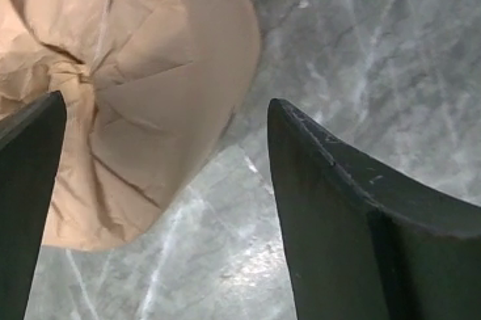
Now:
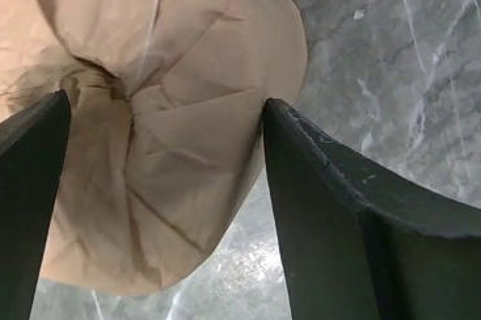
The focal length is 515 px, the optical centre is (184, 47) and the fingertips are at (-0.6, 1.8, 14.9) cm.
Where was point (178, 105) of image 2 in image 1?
[130, 79]
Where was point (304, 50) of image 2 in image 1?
[257, 38]
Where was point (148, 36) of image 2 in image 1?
[103, 21]
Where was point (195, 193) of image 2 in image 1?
[150, 155]
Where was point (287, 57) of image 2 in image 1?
[236, 41]
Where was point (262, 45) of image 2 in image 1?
[198, 28]
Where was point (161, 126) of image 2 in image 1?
[118, 98]
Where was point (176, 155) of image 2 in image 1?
[131, 123]
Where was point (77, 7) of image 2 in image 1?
[43, 0]
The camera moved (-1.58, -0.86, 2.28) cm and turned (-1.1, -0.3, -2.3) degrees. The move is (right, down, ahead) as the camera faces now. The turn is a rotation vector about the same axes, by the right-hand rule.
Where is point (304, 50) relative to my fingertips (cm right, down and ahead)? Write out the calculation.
Match in image 1: (257, 38)
Lens distortion: small
With the camera's turn undone = (257, 38) rotated by (1.1, 0.3, 2.3) degrees = (260, 31)
Parallax in x = 260 - 304 = -44 px
Pixels from centre = 260 - 184 = 76 px
Depth = (focal length * move right - pixels from centre * move ahead) / parallax = (515 * (-1.58) - 76 * 2.28) / (-44) = (-813.7 - 173.28) / (-44) = -986.98 / (-44) = 22.4 cm
Right of the camera = (x - centre x) * depth / focal length = (304 - 184) * 22.4 / 515 = 5.2 cm
Down from the camera = (y - centre y) * depth / focal length = (50 - 47) * 22.4 / 515 = 0.1 cm
Offset = (right, down, depth) - fingertips = (5.2, 0.1, 22.4) - (-0.6, 1.8, 14.9) = (5.8, -1.7, 7.5) cm
If I closed now, would that point be between the fingertips? no
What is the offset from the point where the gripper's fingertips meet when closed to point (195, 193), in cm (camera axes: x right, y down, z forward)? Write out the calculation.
Match in image 1: (150, 155)
Lens distortion: small
With the camera's turn undone = (150, 155) rotated by (1.1, 0.3, 2.3) degrees = (149, 143)
Parallax in y = 143 - 193 = -50 px
Pixels from centre = 143 - 47 = 96 px
Depth = (focal length * move down - pixels from centre * move ahead) / parallax = (515 * (-0.86) - 96 * 2.28) / (-50) = (-442.9 - 218.88) / (-50) = -661.78 / (-50) = 13.2 cm
Right of the camera = (x - centre x) * depth / focal length = (195 - 184) * 13.2 / 515 = 0.3 cm
Down from the camera = (y - centre y) * depth / focal length = (193 - 47) * 13.2 / 515 = 3.7 cm
Offset = (right, down, depth) - fingertips = (0.3, 3.7, 13.2) - (-0.6, 1.8, 14.9) = (0.9, 1.9, -1.7) cm
If I closed now, would that point be between the fingertips? maybe
